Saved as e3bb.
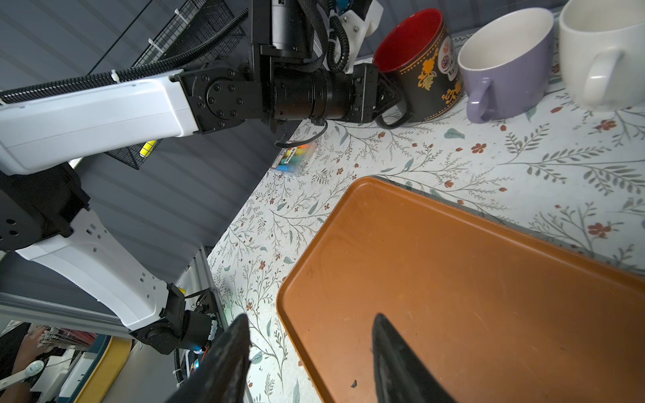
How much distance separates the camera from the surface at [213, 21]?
About 56.9 cm.
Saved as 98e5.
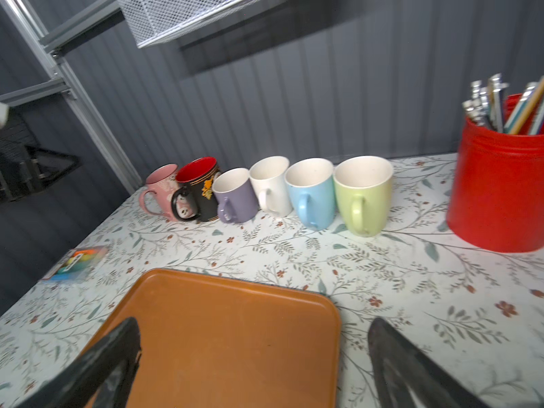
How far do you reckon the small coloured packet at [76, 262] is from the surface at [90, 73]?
Somewhere around 52.6 cm.
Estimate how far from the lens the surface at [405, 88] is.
It's roughly 47.6 cm from the lens.
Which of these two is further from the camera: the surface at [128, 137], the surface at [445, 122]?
The farther one is the surface at [128, 137].
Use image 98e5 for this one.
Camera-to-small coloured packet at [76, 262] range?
Somewhere near 52.9 cm.
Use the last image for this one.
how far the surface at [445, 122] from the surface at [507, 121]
The distance is about 21.0 cm.
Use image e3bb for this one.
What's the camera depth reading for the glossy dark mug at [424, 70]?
It's 31.2 cm away.
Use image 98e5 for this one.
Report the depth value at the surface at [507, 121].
It's roughly 30.7 cm from the lens.
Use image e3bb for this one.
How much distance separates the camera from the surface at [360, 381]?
The surface at [360, 381] sits about 25.9 cm away.
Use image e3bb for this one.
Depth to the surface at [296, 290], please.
Roughly 38.7 cm.
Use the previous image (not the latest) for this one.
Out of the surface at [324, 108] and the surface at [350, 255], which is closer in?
The nearer one is the surface at [324, 108].
